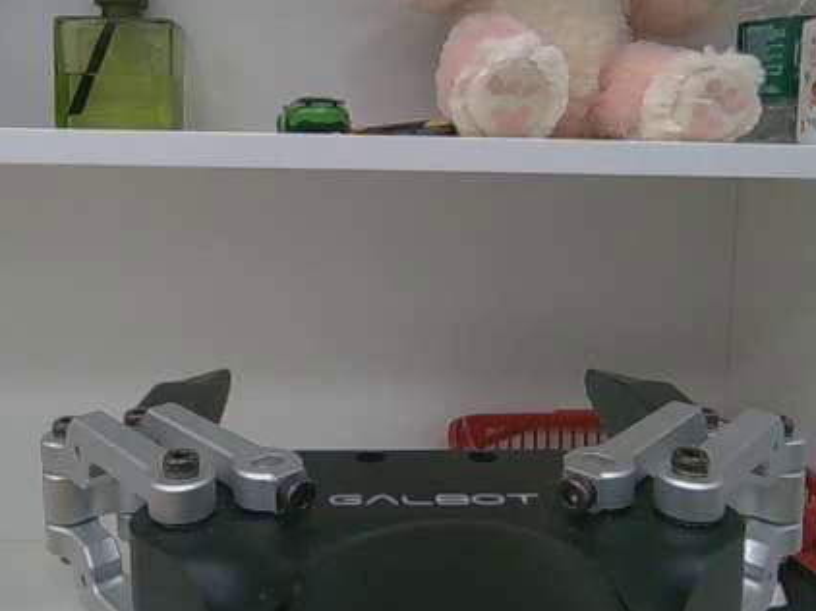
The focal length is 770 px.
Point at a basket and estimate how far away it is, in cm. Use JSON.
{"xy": [567, 430], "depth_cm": 64.3}
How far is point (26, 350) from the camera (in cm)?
62.9
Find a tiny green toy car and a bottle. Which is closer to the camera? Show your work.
Tiny green toy car: pixel (314, 113), depth ≈ 45.1 cm
Bottle: pixel (120, 55), depth ≈ 57.7 cm
Compare the depths: 45.1 < 57.7
Closer: tiny green toy car
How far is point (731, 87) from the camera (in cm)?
43.6
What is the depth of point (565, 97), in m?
0.425
